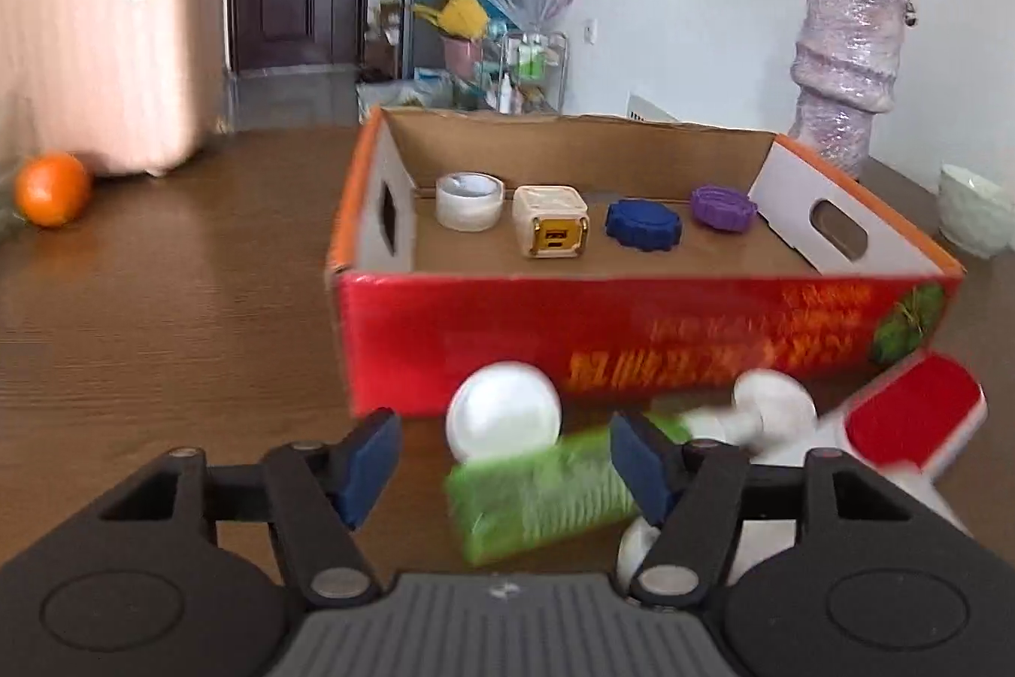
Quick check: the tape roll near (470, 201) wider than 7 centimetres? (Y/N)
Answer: N
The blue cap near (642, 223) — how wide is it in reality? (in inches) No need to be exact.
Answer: 2 inches
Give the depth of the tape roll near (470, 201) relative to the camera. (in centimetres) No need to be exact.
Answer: 36 centimetres
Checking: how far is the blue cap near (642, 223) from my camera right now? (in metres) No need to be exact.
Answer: 0.36 metres
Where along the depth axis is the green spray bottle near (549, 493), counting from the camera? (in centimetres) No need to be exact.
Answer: 17 centimetres
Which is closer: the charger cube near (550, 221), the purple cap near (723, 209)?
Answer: the charger cube
